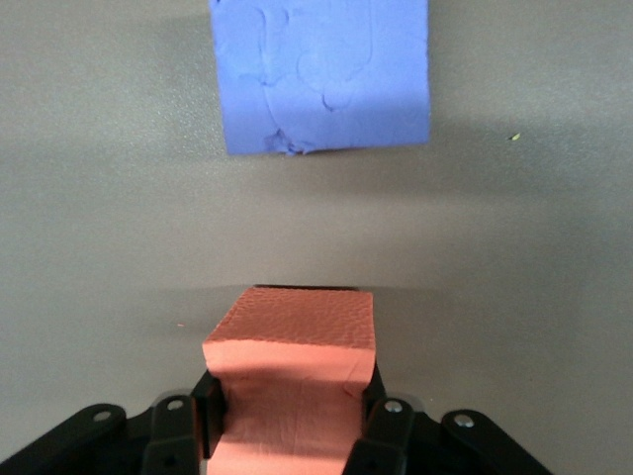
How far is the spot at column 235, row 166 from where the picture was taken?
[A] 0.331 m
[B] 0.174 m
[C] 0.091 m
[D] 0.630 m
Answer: B
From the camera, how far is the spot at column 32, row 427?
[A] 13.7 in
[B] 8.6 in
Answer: B
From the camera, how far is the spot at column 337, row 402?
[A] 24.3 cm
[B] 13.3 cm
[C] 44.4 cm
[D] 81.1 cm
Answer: B
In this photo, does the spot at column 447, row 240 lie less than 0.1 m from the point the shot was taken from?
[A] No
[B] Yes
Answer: A
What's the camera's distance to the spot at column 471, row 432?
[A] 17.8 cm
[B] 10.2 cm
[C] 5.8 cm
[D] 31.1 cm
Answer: B
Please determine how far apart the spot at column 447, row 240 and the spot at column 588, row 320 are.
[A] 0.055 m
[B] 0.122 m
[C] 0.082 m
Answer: C
